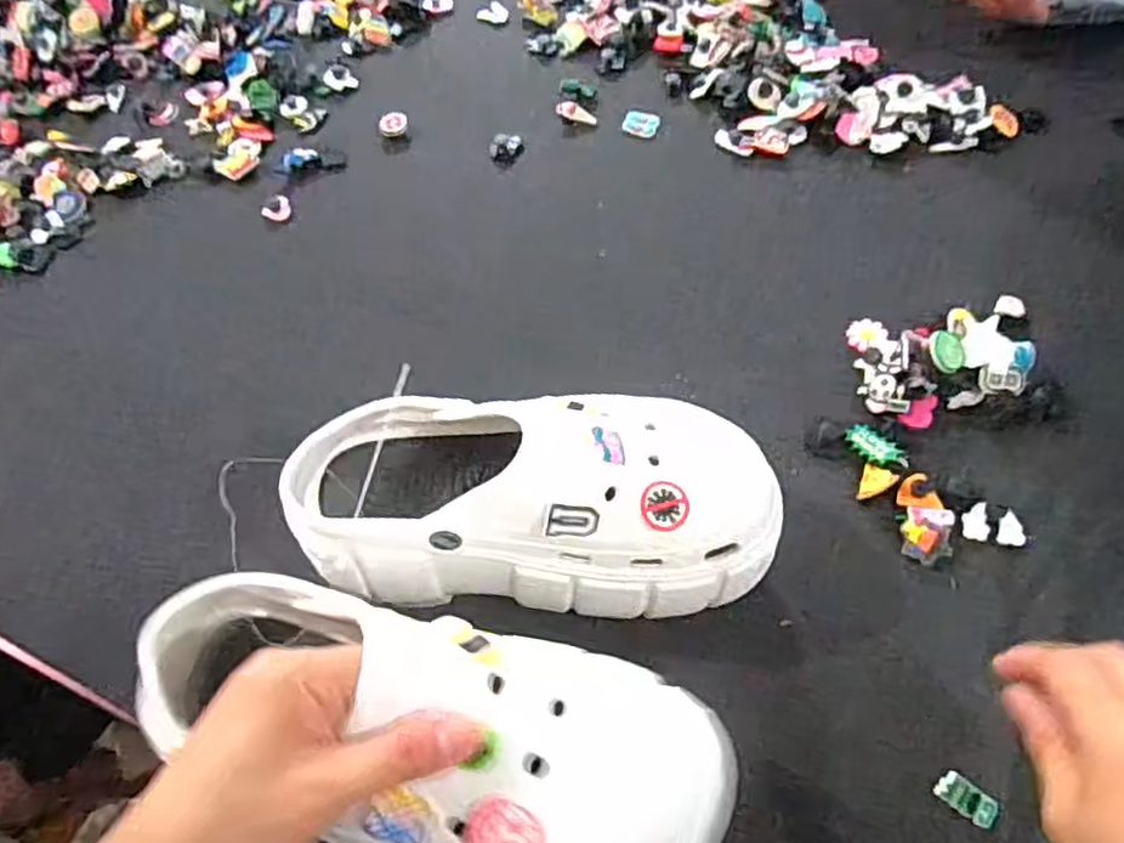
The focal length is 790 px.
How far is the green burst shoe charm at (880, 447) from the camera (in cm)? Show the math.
Opposite edges: (846, 428), (905, 470)
Physical size: about 4.2 cm
Apparent size = sqrt((905 - 846)^2 + (470 - 428)^2) = 72 px
Depth = focal length * physical size / apparent size = 790 * 4.2 / 72 = 46.1 cm
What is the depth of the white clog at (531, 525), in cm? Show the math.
Opposite edges: (281, 505), (785, 509)
Physical size: about 25.6 cm
Apparent size = sqrt((785 - 281)^2 + (509 - 505)^2) = 504 px
Depth = focal length * physical size / apparent size = 790 * 25.6 / 504 = 40.1 cm
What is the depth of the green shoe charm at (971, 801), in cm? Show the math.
Opposite edges: (937, 778), (998, 822)
Physical size: about 3.5 cm
Apparent size = sqrt((998 - 937)^2 + (822 - 778)^2) = 75 px
Depth = focal length * physical size / apparent size = 790 * 3.5 / 75 = 36.9 cm
